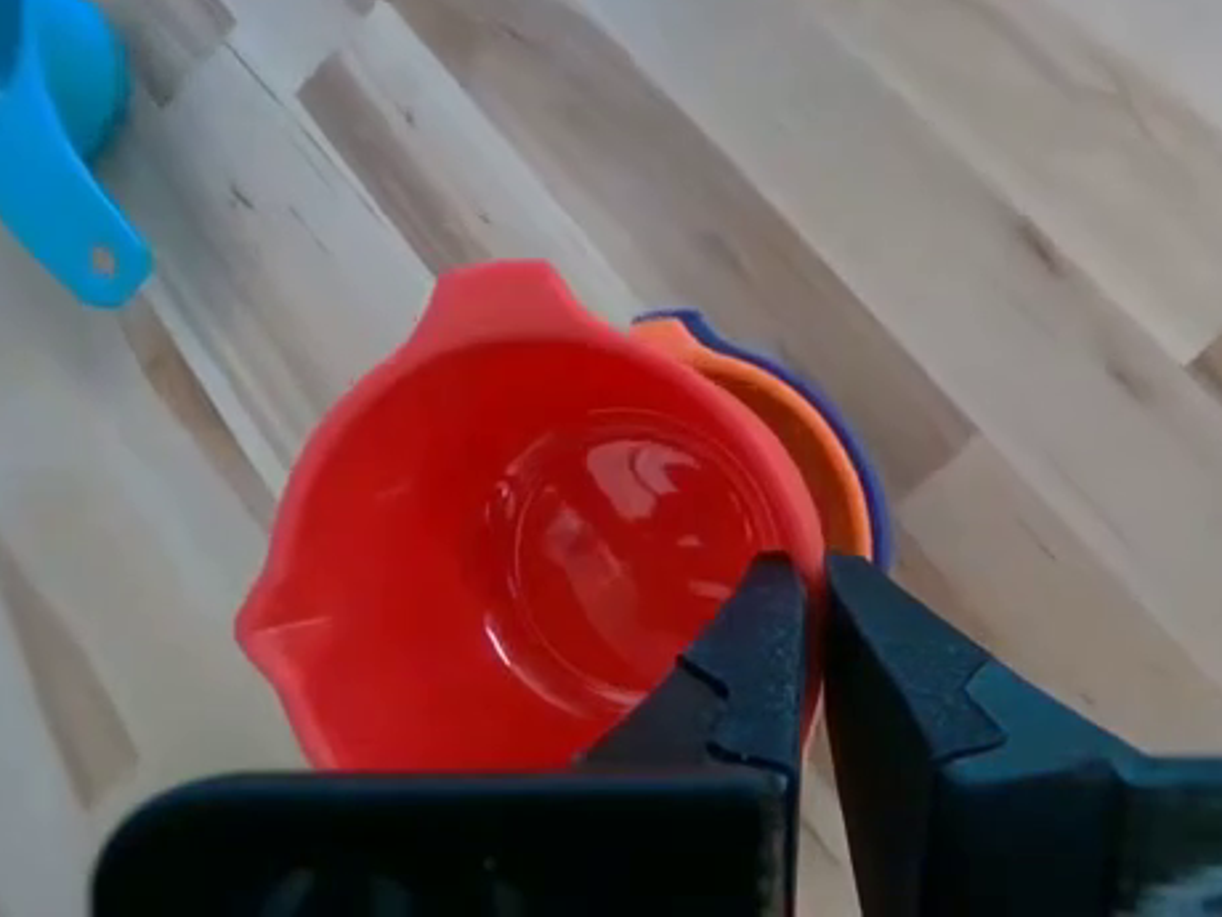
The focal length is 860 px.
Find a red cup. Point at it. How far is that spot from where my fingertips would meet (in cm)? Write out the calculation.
Where the fingertips would meet: pixel (815, 586), depth: about 10.9 cm
Red cup: pixel (540, 495), depth: about 14.0 cm
Forward = object depth - fingertip depth = 14.0 - 10.9 = 3.1 cm
Right of the fingertips: about -4.2 cm
Down from the fingertips: about -0.9 cm
Distance = sqrt(forward^2 + right^2 + down^2) = sqrt(3.1^2 + (-4.2)^2 + (-0.9)^2) = 5.3 cm
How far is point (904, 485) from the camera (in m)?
0.221
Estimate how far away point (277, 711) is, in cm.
27.3
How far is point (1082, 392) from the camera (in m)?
0.210
